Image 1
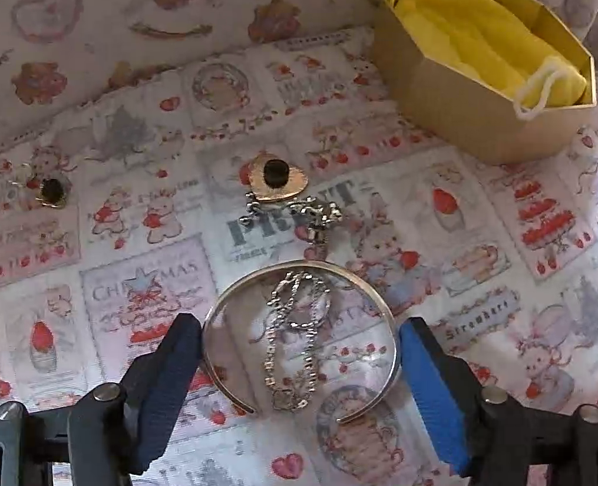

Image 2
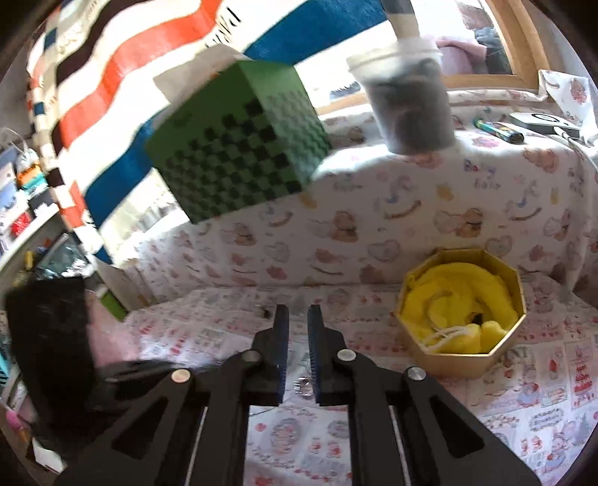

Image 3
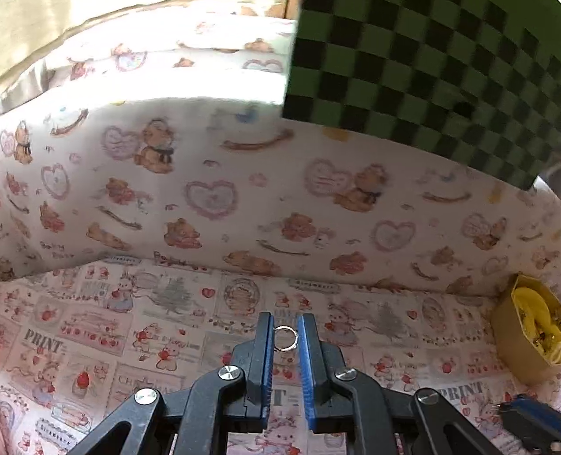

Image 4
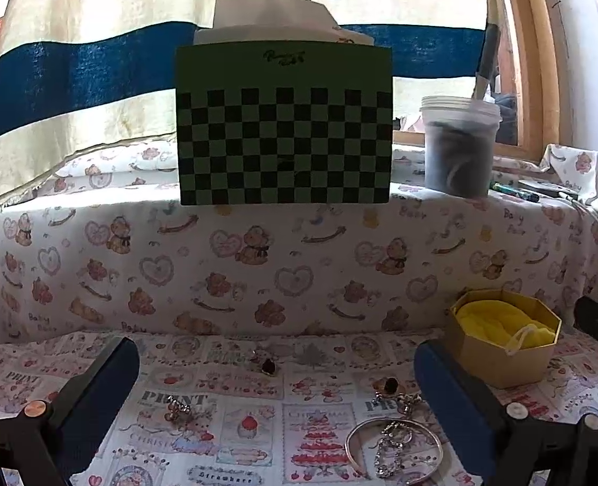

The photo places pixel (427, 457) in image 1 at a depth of 0.105 metres.
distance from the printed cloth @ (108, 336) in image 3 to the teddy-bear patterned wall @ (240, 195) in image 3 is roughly 0.141 metres
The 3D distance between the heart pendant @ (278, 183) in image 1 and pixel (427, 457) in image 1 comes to 0.119 metres.
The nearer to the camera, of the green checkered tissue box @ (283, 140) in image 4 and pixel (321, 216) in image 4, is the green checkered tissue box @ (283, 140) in image 4.
